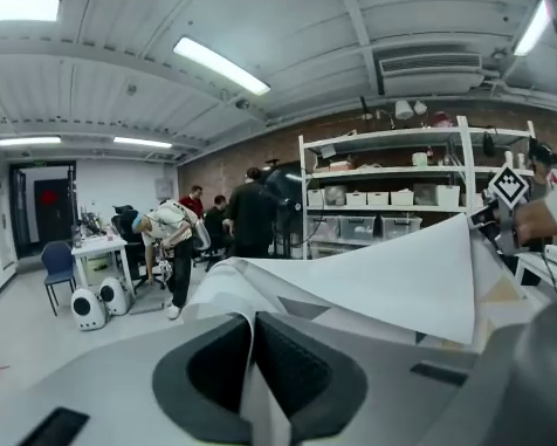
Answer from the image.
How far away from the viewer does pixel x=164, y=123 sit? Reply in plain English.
Depth: 7.7 feet.
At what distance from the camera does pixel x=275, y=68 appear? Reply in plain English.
Maybe 5.5 feet.
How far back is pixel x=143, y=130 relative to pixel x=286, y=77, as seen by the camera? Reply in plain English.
Around 1.8 feet, I think.
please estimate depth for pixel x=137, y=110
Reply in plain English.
The depth is 6.0 feet.
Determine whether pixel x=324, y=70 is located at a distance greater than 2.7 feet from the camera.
yes
